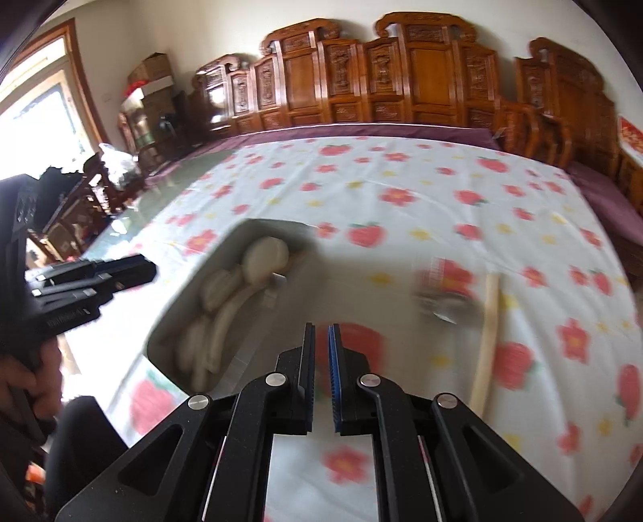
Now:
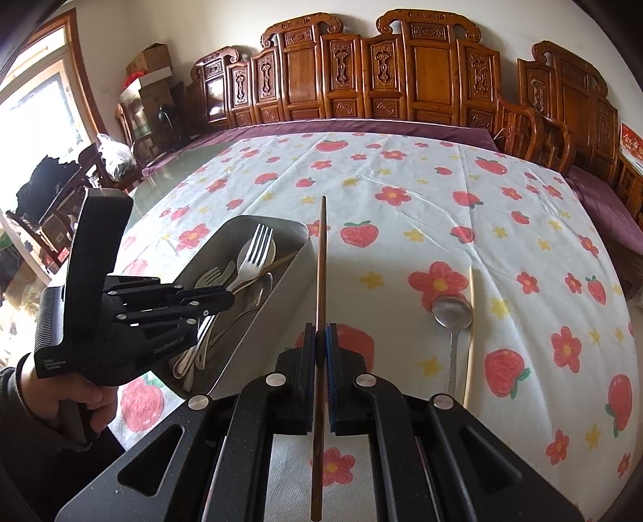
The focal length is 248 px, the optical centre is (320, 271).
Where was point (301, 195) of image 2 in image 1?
[308, 198]
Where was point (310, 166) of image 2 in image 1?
[314, 170]
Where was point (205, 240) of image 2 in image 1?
[212, 245]
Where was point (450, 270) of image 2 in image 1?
[457, 267]
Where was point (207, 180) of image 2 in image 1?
[213, 187]
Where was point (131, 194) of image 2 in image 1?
[135, 202]
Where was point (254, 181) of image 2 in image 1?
[259, 186]
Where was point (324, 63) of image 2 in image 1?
[324, 69]
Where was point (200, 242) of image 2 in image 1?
[208, 247]
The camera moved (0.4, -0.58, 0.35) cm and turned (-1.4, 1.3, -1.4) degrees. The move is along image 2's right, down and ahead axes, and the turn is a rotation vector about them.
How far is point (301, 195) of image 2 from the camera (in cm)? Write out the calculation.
Same point in image 1: (308, 198)
Lens distortion: small
With the camera's turn undone = (308, 198) rotated by (1.4, -1.3, 1.4) degrees = (304, 191)
Shift in y = 191 - 195 = -4 px, too small to triangulate
Estimated depth ≈ 40.6 cm
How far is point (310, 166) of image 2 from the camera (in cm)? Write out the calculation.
Same point in image 1: (314, 170)
Lens distortion: too large to triangulate
Estimated depth ≈ 48.1 cm
